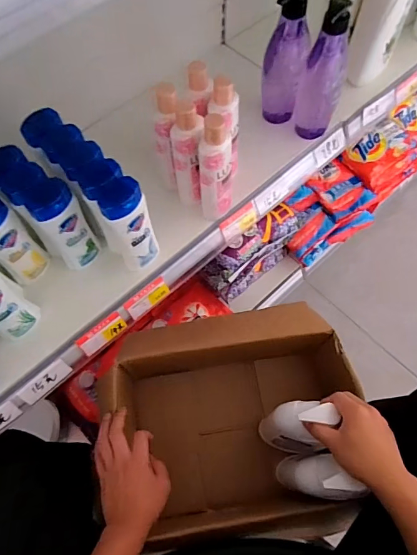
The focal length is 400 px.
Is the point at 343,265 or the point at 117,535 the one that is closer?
the point at 117,535

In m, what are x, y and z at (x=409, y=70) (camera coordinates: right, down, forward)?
(0.377, -0.389, 0.746)

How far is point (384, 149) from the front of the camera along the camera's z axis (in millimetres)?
1076

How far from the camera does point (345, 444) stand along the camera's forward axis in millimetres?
499

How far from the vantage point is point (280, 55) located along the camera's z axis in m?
0.588

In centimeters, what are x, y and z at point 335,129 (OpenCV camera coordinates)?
(21.7, -25.4, 67.9)

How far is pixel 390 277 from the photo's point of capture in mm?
1287

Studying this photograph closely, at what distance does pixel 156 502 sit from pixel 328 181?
0.886 metres

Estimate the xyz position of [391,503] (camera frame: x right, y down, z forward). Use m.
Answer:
(0.203, 0.251, 0.440)

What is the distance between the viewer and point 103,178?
47.5 cm

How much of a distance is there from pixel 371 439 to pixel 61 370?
0.413 meters

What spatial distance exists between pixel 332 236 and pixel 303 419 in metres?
0.624

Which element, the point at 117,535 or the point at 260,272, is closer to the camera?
the point at 117,535

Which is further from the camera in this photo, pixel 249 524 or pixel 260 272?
pixel 260 272

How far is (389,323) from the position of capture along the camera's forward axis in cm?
128.3

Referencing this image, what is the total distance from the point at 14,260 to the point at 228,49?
59.4 centimetres

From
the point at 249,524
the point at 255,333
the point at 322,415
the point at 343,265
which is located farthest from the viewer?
the point at 343,265

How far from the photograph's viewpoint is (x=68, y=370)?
1.823 feet

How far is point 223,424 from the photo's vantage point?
2.428 ft

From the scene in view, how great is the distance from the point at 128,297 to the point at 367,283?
1013mm

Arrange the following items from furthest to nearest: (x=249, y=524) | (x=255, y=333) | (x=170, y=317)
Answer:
1. (x=170, y=317)
2. (x=255, y=333)
3. (x=249, y=524)

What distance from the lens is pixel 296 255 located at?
104.6 centimetres

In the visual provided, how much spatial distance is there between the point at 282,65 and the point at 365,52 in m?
0.172
